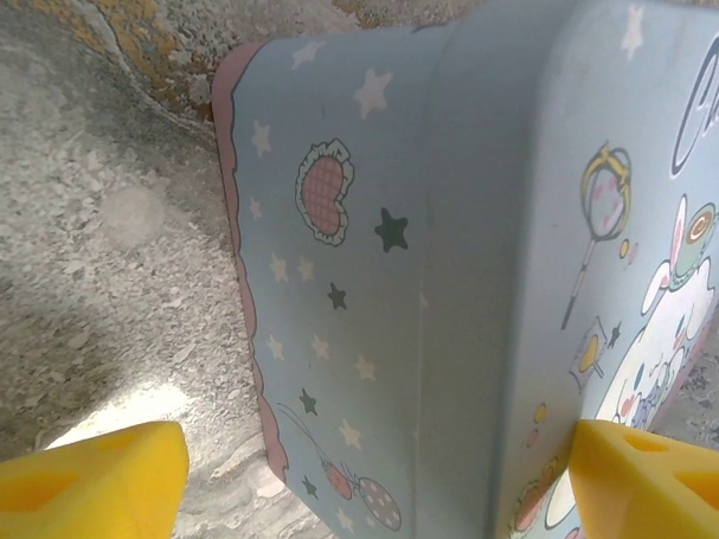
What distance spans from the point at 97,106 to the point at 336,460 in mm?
84

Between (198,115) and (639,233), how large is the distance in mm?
87

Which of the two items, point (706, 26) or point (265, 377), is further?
point (265, 377)

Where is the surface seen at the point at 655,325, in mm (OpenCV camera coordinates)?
(70, 13, 107)

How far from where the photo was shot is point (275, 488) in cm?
14.4

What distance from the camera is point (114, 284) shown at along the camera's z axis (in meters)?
0.09

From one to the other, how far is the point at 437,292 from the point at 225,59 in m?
0.07

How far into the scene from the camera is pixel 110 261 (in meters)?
0.09

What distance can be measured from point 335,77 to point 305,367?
59 millimetres

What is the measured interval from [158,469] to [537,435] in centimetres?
6.6

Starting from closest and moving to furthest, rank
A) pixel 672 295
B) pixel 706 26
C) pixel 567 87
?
pixel 567 87, pixel 706 26, pixel 672 295

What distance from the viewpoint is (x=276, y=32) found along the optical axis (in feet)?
0.34

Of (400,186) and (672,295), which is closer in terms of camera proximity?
(400,186)

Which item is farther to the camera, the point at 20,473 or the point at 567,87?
the point at 20,473

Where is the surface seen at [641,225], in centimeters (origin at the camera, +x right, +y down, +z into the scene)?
(4.7, -0.7, 7.6)

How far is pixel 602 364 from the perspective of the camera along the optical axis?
0.09m

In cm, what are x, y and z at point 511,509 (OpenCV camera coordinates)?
(2.4, 3.8, 7.2)

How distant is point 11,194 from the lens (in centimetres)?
7.9

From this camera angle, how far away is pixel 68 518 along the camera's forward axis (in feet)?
0.20

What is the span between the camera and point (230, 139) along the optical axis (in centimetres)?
9.4

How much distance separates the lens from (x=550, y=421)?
0.07 metres

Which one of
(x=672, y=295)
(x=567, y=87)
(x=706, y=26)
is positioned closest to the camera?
(x=567, y=87)
